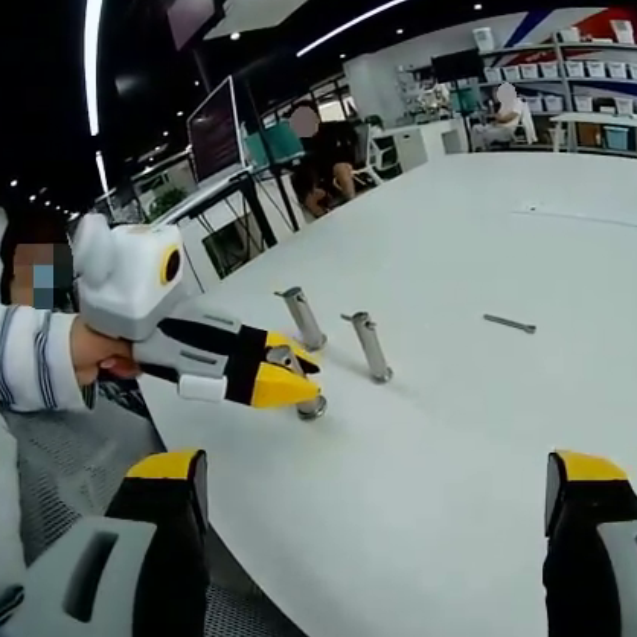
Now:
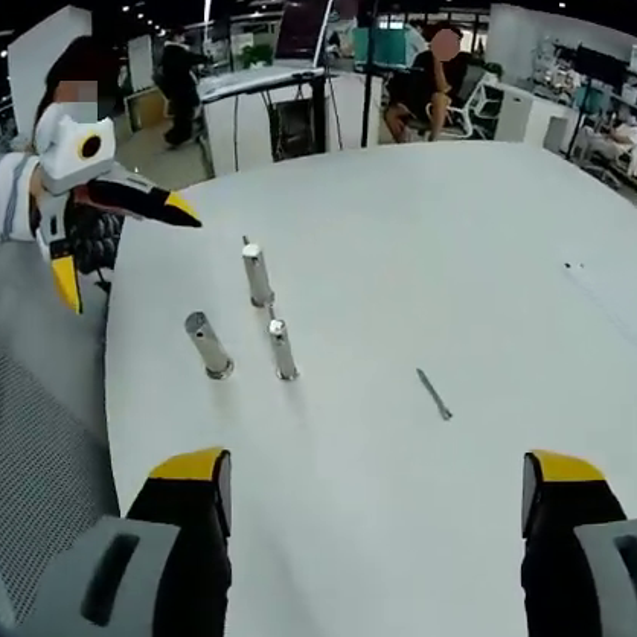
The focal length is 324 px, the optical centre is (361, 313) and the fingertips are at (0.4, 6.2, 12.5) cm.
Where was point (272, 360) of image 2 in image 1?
[361, 375]
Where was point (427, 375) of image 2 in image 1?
[495, 315]
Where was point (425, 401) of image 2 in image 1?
[507, 331]
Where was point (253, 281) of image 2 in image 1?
[302, 325]
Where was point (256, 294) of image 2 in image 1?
[309, 340]
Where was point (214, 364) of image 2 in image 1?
[306, 405]
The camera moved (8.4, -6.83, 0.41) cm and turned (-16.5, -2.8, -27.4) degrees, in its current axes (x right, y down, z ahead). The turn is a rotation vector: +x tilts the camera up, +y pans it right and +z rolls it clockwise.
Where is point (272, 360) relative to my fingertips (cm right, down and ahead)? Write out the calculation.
In image 1: (361, 375)
Lens distortion: small
With the camera's turn undone = (361, 375) rotated by (16.5, 2.8, 27.4) degrees = (370, 281)
Parallax in x = 370 − 272 = 98 px
Pixels from centre = 370 − 361 = 9 px
Depth = (focal length × move right − pixels from centre × move ahead) ÷ parallax = (324 × 8.4 − 9 × 0.41) ÷ 98 = (2721.6 − 3.69) ÷ 98 = 2717.91 ÷ 98 = 27.7 cm
Right of the camera ≈ -7.9 cm
Down from the camera ≈ 4.2 cm
From the fingertips = (right, down, depth) − fingertips = (-7.9, 4.2, 27.7) − (0.4, 6.2, 12.5) = (-8.3, -2.0, 15.2) cm
Between the fingers? no
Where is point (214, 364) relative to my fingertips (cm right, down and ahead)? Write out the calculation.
In image 1: (306, 405)
Lens distortion: too large to triangulate
Depth by eye ≈ 24.7 cm
Right of the camera ≈ -12.2 cm
Down from the camera ≈ 4.3 cm
From the fingertips = (right, down, depth) − fingertips = (-12.2, 4.3, 24.7) − (0.4, 6.2, 12.5) = (-12.6, -1.9, 12.2) cm
Between the fingers? no
